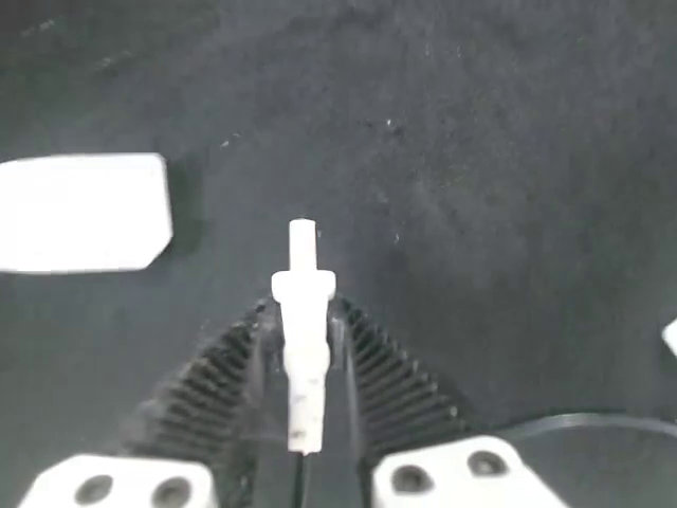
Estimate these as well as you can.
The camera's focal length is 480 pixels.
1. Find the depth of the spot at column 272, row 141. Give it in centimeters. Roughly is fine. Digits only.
15
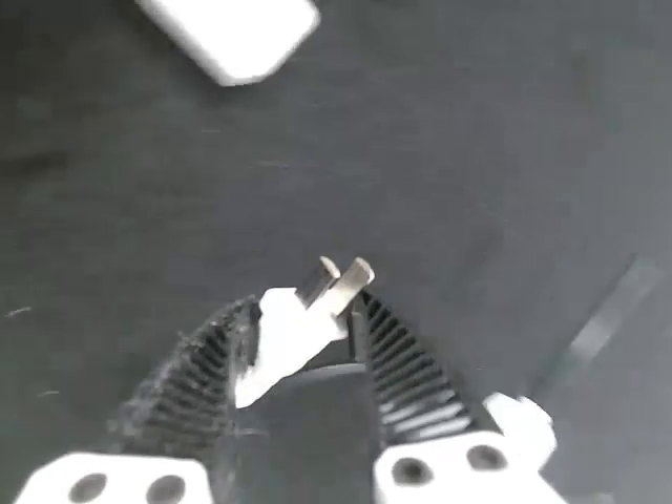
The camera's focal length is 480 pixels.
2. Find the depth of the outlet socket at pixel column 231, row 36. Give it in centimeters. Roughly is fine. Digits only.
15
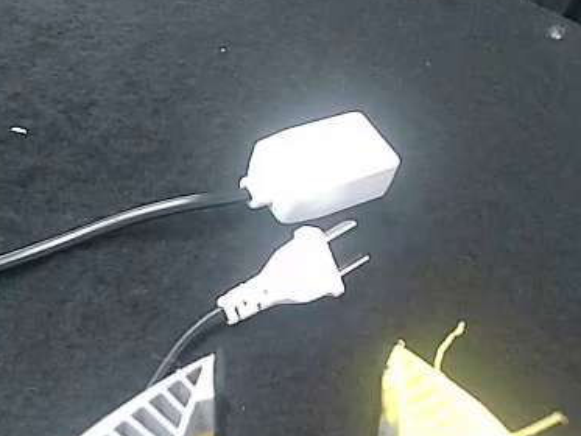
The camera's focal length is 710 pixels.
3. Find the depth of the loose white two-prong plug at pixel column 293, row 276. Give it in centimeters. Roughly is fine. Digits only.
22
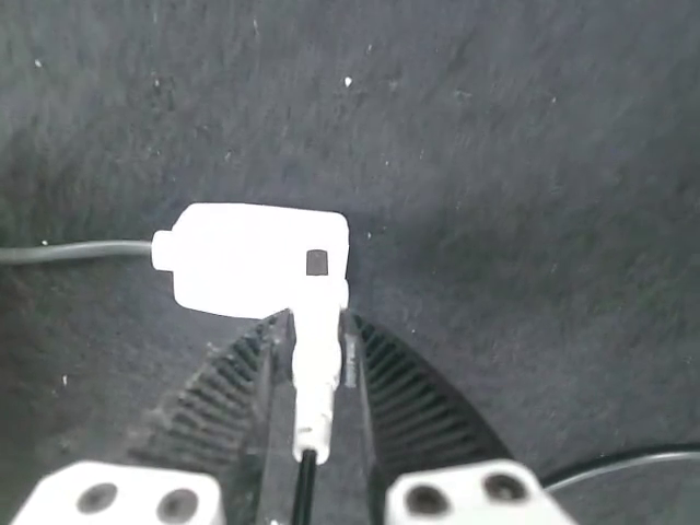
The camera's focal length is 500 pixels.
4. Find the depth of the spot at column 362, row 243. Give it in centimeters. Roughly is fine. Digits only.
15
